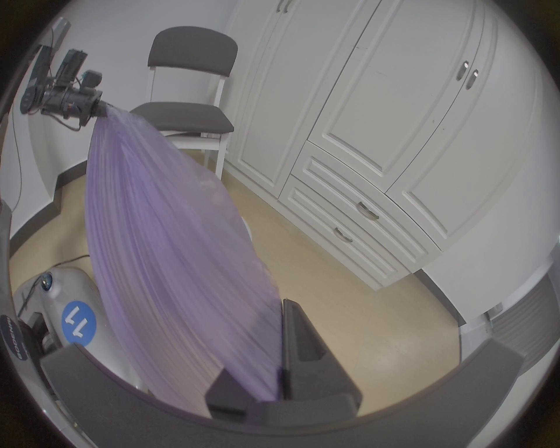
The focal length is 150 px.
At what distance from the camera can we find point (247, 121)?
2.324ft

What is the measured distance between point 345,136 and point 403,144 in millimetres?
219

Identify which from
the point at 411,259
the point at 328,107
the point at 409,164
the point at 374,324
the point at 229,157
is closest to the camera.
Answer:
the point at 409,164

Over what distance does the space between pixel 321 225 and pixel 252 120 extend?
0.665 m

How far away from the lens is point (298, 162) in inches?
26.63

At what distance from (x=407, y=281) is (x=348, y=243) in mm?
820

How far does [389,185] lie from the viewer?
50.4 centimetres

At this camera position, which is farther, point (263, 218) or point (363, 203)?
point (263, 218)

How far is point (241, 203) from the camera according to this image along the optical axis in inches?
33.09

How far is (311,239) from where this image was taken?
862 mm

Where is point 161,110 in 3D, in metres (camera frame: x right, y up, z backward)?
(-0.408, 0.395, -0.354)

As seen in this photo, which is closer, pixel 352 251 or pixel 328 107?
pixel 328 107

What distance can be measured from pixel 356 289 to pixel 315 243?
35.2cm

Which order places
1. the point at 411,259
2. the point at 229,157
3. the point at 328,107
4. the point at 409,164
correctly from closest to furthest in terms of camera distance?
the point at 409,164 < the point at 328,107 < the point at 411,259 < the point at 229,157

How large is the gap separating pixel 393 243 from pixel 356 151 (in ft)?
1.430

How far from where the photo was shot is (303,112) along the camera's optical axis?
54.8cm

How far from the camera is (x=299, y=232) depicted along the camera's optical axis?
0.867m

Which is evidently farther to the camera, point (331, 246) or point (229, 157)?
point (229, 157)

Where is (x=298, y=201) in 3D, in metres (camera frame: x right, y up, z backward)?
(0.096, 0.125, -0.784)

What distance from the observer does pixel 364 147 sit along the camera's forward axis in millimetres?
496

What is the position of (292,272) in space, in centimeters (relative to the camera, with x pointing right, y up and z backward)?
(5.7, -21.8, -67.2)

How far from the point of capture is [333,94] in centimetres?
45.2

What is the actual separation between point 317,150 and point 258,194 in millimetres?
461
